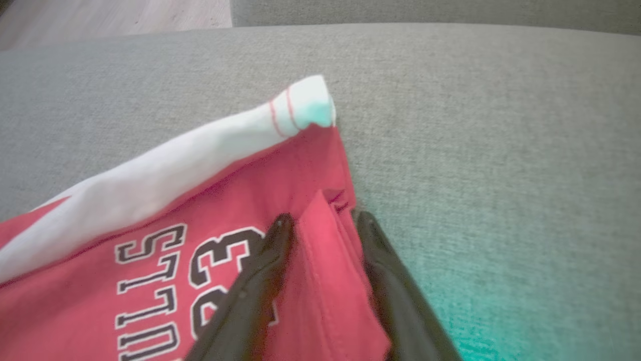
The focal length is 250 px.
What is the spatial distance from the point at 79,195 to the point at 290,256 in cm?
7.8

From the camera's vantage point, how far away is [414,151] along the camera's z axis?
107mm

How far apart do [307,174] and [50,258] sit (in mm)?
105

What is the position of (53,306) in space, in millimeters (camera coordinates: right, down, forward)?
(-107, 42, 92)

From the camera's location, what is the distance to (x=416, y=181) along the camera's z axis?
0.334ft

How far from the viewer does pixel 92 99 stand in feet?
0.546

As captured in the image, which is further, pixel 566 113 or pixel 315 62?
pixel 315 62

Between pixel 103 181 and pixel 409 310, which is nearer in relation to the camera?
pixel 409 310

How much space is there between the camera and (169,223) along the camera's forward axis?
0.103 meters

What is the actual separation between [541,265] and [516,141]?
0.172 ft

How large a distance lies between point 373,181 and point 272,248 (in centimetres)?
5.0

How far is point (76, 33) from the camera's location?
0.928m

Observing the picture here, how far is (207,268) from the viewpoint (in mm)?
94

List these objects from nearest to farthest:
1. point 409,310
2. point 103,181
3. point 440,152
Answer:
1. point 409,310
2. point 103,181
3. point 440,152

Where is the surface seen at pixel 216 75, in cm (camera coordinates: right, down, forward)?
(-6.5, -7.8, 15.3)

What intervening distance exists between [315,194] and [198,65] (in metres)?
0.133

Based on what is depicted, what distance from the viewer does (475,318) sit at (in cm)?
8.1

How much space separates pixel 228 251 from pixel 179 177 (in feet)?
0.108

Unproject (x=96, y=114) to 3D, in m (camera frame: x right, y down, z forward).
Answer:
(-0.149, -0.057, 0.158)

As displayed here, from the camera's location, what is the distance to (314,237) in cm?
8.7

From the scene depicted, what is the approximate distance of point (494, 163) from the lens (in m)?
0.100

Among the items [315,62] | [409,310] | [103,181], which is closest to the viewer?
[409,310]

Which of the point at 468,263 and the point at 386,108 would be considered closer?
the point at 468,263
